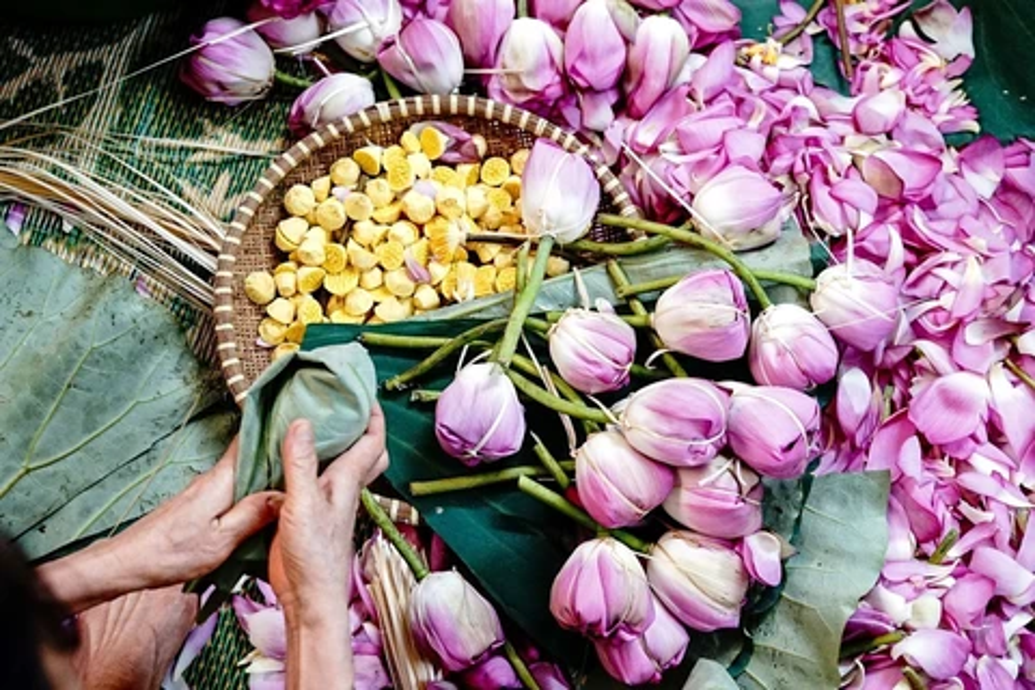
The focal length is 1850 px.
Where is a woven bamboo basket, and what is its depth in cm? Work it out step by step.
Position in the image: (315, 164)
Opposite edges: (216, 281), (527, 113)
Span in pixels = √((527 − 216)² + (281 − 113)²) = 353 px
Real span ≈ 29.0 cm
Distance from the camera = focal length × real span / span in pixels = 1850 × 29.0 / 353 = 152.0 cm
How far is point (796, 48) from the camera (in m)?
1.674
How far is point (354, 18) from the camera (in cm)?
156.7
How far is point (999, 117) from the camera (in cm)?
168.7
